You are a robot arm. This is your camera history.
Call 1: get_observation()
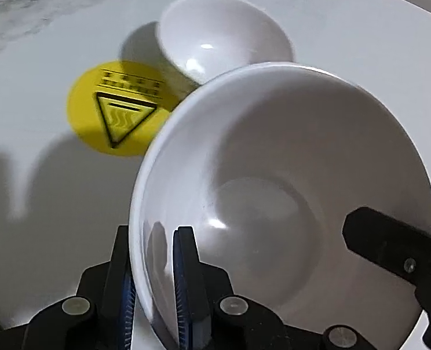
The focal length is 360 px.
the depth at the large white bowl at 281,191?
16.3 centimetres

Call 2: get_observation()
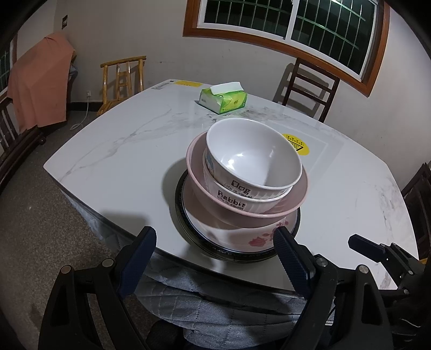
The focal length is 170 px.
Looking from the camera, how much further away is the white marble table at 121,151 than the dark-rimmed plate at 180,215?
11.2 centimetres

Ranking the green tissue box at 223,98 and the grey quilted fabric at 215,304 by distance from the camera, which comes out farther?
The green tissue box

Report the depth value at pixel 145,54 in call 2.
101.8 centimetres

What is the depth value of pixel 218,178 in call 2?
15.9 centimetres

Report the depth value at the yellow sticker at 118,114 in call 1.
28.2 centimetres

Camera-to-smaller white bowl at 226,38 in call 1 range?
31.7 centimetres

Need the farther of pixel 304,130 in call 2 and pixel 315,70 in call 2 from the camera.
Pixel 315,70 in call 2

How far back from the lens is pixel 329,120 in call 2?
104.9 centimetres

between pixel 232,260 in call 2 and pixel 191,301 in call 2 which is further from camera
Pixel 191,301 in call 2

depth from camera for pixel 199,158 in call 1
13.8 centimetres

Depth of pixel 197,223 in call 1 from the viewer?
15.6 centimetres

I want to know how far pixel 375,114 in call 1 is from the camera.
12.9 centimetres

